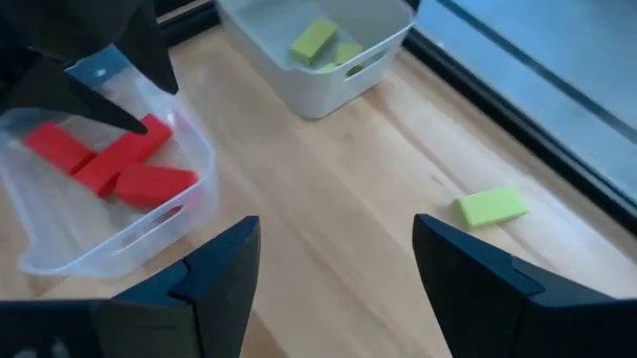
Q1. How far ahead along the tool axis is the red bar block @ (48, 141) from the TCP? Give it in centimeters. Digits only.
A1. 20.9

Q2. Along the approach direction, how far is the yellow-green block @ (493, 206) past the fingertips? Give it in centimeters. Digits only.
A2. 18.9

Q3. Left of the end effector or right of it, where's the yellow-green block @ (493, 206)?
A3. right

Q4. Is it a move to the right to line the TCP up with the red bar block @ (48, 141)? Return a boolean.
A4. false

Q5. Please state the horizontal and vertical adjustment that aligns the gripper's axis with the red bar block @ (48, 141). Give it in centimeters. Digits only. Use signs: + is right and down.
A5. (-25.5, 3.0)

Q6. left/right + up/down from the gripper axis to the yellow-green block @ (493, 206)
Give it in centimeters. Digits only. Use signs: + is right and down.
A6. (16.3, 8.7)

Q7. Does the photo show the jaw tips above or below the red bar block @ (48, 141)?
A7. below

